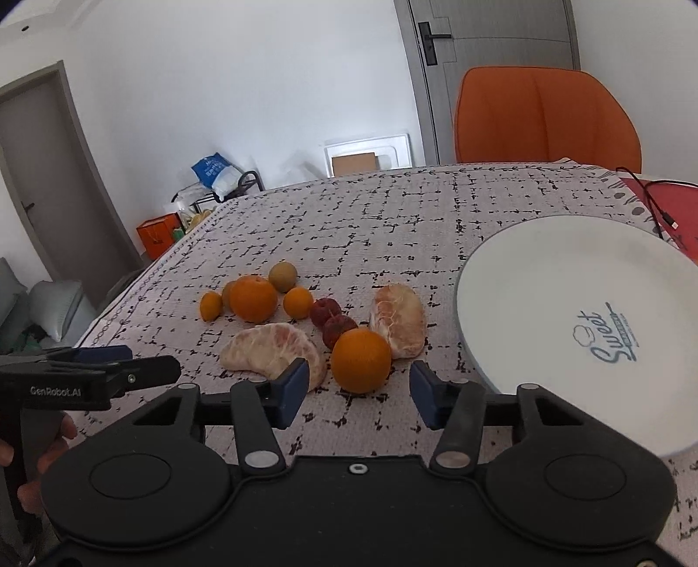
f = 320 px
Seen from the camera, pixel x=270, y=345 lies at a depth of 22.1 centimeters.
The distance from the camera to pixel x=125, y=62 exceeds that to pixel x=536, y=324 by 123.9 centimeters.
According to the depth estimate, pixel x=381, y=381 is 18.2 centimeters from the camera.
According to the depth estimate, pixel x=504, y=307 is 19.8 centimeters from the camera.
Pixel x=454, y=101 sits 136.9 centimeters from the camera.
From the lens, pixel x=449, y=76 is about 129.3 centimeters away.
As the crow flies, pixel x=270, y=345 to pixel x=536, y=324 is 18.3 centimeters.
